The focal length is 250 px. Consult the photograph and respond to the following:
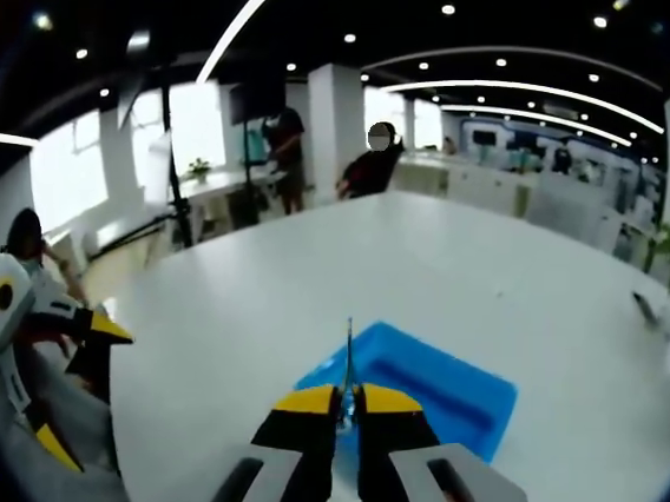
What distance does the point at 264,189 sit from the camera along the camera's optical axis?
2221 millimetres

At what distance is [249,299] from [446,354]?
1.060ft

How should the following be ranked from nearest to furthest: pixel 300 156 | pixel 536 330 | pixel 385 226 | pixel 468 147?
1. pixel 536 330
2. pixel 385 226
3. pixel 300 156
4. pixel 468 147

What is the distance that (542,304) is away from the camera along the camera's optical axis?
0.327 metres

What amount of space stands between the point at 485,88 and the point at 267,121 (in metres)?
4.719

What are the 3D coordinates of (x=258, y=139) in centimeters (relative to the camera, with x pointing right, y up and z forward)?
(-54.3, 79.2, 159.5)

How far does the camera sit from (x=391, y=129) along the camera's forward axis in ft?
5.564

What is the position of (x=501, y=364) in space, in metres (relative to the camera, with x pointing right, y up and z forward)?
(0.209, -0.141, 0.239)

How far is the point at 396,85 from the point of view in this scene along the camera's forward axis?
432.8 centimetres

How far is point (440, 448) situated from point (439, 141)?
20.807 feet

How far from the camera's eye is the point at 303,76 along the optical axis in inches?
146.05

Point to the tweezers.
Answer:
(350, 364)

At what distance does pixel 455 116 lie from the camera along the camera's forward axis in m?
4.763

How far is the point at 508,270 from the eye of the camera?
442 mm

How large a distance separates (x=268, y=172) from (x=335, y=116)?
1972 mm

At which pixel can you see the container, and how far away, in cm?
(442, 392), 21.3 cm

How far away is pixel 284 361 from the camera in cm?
28.3

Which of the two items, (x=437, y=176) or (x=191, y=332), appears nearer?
(x=191, y=332)

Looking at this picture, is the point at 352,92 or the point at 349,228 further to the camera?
the point at 352,92
